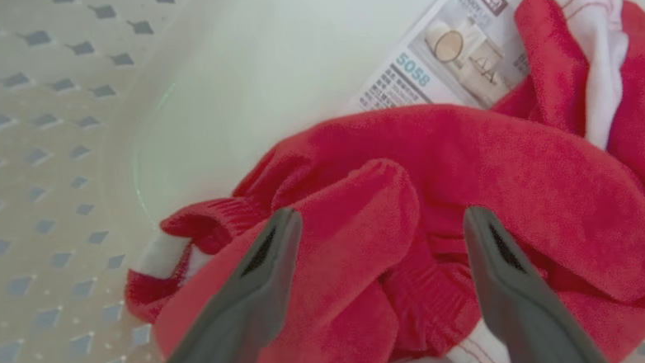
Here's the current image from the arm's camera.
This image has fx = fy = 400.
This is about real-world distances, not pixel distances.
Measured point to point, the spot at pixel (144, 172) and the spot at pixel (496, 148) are 14 centimetres apart.
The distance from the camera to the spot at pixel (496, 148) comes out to 12 centimetres.
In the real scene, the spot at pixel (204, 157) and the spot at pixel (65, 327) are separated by 8 centimetres, point to point.
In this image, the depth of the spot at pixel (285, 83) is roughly 17 centimetres.
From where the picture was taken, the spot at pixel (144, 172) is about 17 centimetres away.
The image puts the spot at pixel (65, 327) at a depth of 13 centimetres.
